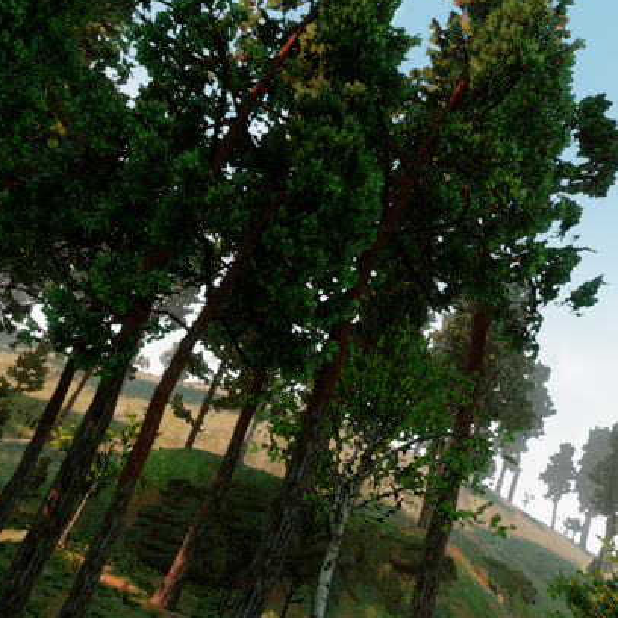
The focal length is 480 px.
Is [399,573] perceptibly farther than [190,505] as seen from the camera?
Yes

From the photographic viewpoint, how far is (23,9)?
14.7 metres

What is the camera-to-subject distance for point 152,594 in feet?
81.8

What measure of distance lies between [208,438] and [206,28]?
170 feet

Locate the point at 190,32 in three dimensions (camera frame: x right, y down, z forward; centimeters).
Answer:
(-427, -1000, 1832)

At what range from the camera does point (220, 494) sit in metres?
25.8

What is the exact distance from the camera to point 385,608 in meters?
37.0

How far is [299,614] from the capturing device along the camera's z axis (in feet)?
108

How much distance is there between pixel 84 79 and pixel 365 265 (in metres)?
12.9

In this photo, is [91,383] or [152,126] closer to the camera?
[152,126]

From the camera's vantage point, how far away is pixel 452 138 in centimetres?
2626

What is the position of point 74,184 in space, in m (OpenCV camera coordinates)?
(-8.08, -4.29, 17.44)

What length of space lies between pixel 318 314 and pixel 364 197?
402cm

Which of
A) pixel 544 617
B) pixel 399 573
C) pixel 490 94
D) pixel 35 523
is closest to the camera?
pixel 35 523

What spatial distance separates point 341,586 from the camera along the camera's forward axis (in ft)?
123

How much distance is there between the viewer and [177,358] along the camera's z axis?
14667 mm

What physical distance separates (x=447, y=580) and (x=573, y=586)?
28.4 metres

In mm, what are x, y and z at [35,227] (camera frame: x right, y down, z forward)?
(-11528, -3374, 21259)

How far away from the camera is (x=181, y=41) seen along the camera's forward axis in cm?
2136

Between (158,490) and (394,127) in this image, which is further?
(158,490)

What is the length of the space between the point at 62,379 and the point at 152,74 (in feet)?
41.2

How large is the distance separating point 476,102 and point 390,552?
35786 mm

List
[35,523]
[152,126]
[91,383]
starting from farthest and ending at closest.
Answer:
[91,383] > [152,126] > [35,523]
